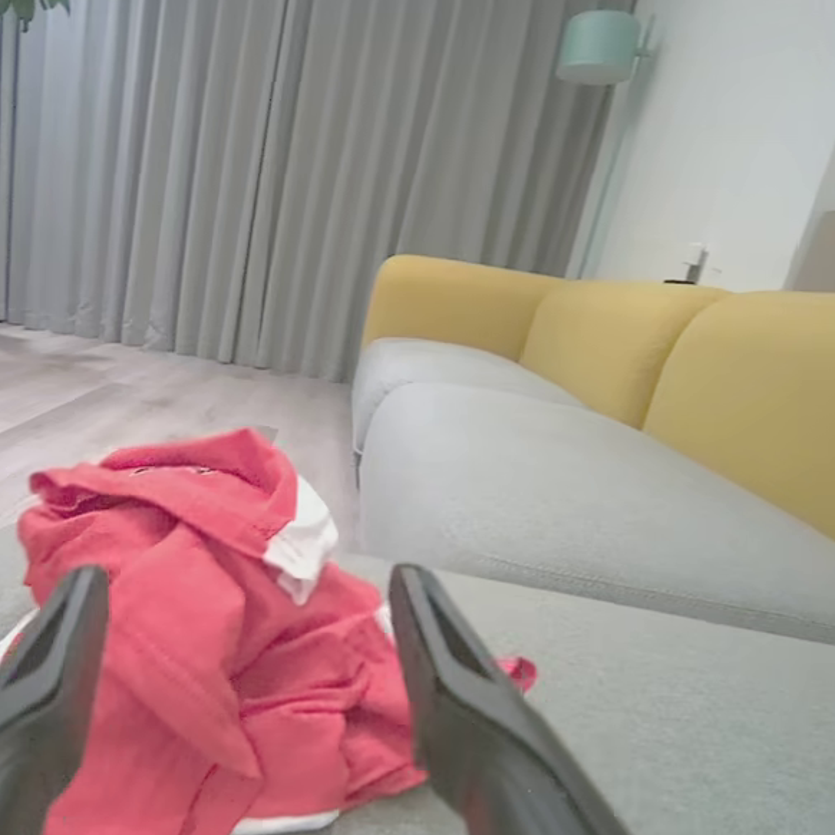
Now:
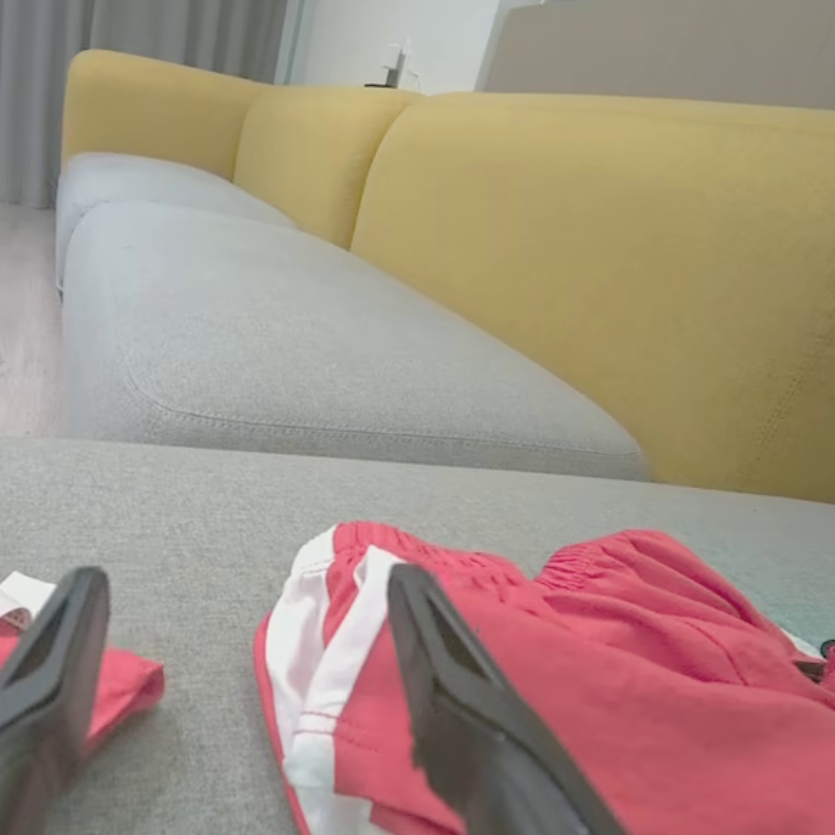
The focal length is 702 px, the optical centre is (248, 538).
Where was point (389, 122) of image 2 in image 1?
[690, 316]
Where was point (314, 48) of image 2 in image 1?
[610, 246]
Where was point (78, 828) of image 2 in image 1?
hidden
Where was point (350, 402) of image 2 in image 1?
[649, 567]
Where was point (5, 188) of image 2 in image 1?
[307, 364]
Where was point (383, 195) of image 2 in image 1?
[681, 382]
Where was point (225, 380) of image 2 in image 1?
[533, 537]
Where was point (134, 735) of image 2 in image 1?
hidden
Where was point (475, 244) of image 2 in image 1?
[782, 433]
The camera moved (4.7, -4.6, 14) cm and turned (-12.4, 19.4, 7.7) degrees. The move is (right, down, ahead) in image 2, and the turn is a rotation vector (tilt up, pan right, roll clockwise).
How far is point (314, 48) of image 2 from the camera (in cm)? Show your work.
In image 1: (610, 246)
Lens distortion: too large to triangulate
Depth by eye ≈ 274.0 cm
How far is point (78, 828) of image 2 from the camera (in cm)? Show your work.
In image 1: hidden, so can't triangulate
Depth by eye ≈ 18.0 cm
